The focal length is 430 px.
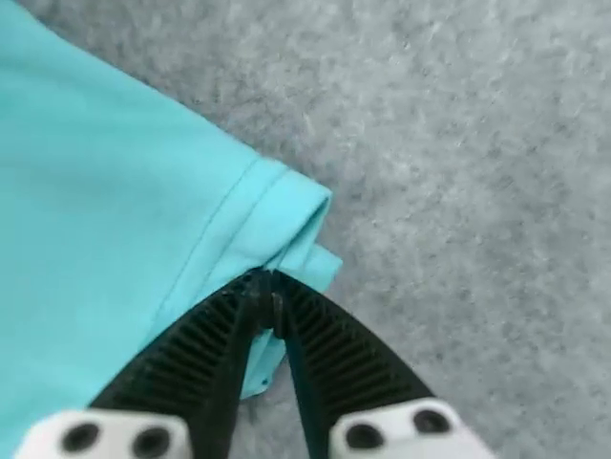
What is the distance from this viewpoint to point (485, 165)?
0.489ft

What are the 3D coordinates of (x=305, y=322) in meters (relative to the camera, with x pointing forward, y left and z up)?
(0.109, -0.001, -0.025)

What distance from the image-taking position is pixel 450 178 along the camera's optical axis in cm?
14.8

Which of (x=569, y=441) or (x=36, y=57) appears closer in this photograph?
(x=36, y=57)

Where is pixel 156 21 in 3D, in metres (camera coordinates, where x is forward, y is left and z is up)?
(0.126, 0.042, 0.058)

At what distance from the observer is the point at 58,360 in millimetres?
133

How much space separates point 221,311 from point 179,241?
1.12 inches

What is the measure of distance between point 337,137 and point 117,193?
2.71 inches

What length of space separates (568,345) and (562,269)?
34mm

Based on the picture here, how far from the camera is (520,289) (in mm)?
163

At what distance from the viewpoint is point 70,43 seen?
4.85 inches

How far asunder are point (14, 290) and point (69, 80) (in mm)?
64

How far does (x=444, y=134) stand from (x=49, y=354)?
14.3 centimetres

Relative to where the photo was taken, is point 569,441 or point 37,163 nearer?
point 37,163

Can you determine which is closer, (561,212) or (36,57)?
(36,57)

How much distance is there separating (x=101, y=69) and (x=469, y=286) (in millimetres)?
139

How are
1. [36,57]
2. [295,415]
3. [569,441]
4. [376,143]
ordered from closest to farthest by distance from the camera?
1. [36,57]
2. [376,143]
3. [295,415]
4. [569,441]

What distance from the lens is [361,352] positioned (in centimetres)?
9.8

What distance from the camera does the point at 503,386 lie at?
173 mm

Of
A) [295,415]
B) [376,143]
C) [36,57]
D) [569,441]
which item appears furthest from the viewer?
[569,441]

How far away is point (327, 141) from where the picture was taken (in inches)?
5.50

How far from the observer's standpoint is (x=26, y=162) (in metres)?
0.122

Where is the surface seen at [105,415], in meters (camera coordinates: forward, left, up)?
(0.076, 0.034, -0.033)
